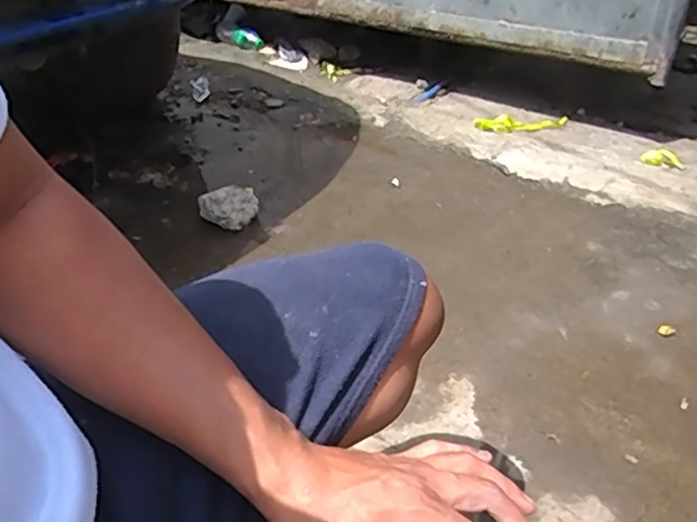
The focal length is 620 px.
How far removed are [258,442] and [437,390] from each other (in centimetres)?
58.5

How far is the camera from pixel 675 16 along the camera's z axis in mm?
1420

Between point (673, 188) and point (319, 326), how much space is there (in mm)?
1214

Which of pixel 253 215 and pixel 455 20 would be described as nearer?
pixel 253 215

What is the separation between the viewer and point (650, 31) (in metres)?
1.465

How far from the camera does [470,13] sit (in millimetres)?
1676

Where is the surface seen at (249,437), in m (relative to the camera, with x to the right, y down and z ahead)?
(-0.061, 0.109, 0.386)

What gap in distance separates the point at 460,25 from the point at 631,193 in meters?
0.683

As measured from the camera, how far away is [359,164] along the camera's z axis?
5.108 ft

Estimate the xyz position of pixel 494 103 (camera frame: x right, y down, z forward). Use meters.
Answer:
(0.434, -0.469, 1.846)

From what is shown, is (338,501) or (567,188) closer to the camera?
(338,501)

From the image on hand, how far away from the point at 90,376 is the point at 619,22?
1482mm

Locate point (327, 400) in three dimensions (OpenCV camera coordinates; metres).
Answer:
(-0.016, 0.103, 0.462)

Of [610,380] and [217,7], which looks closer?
[610,380]

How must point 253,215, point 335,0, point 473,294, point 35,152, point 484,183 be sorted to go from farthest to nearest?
point 335,0, point 484,183, point 253,215, point 473,294, point 35,152

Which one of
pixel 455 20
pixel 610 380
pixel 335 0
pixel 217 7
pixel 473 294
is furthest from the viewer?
pixel 217 7

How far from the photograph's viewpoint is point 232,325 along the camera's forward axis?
46.1 cm

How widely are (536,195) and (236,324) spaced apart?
43.29 inches

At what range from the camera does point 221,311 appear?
1.532ft

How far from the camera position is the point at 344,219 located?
1356 mm

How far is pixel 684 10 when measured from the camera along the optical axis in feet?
4.614

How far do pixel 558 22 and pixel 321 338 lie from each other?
1371 mm

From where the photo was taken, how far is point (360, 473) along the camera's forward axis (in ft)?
1.289
